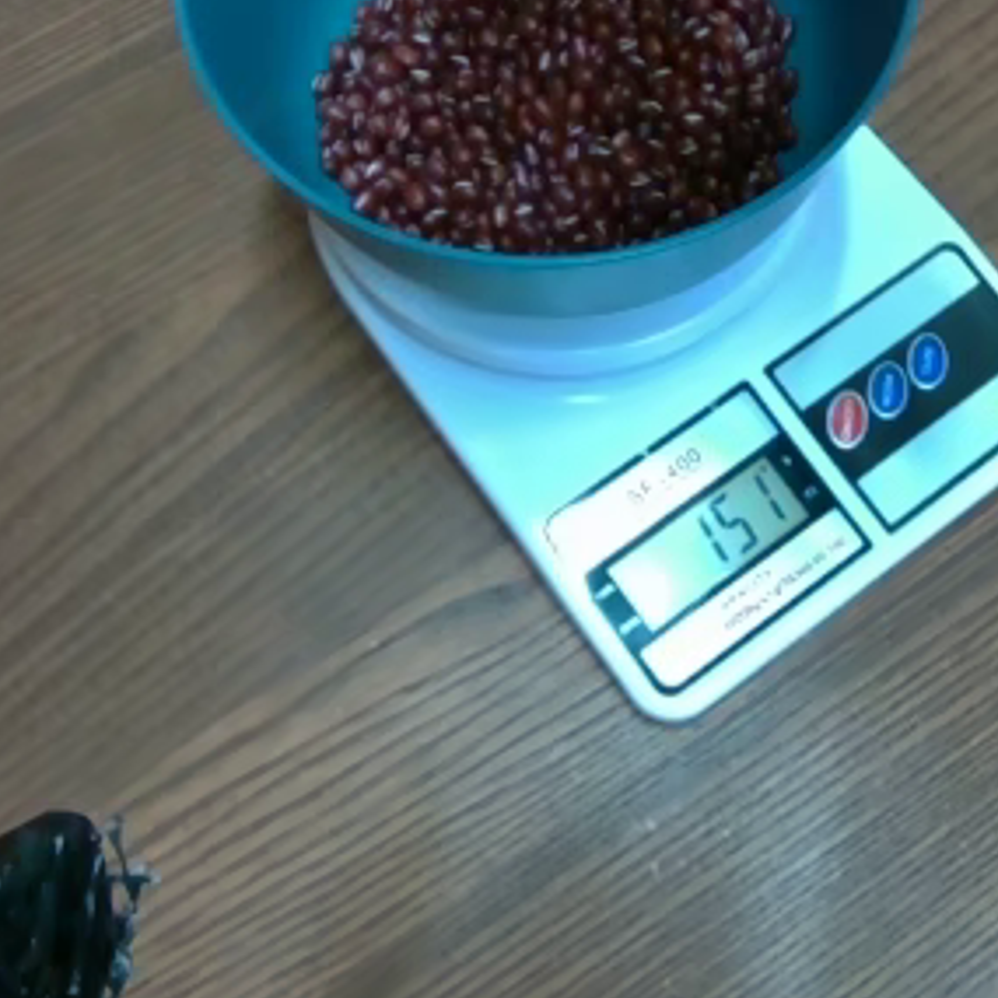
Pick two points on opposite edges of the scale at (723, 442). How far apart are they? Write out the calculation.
True size: about 15.1 cm
Edge pixels: (479, 489), (908, 172)
Apparent size = sqrt((908 - 479)^2 + (489 - 172)^2) = 533 px
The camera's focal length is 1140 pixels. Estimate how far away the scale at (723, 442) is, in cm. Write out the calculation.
Depth = focal length * true size / apparent size = 1140 * 15.1 / 533 = 32.3 cm
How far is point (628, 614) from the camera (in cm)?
29.1
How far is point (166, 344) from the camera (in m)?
0.33
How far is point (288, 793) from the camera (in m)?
0.29
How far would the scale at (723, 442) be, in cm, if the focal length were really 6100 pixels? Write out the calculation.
Depth = focal length * true size / apparent size = 6100 * 15.1 / 533 = 172.8 cm
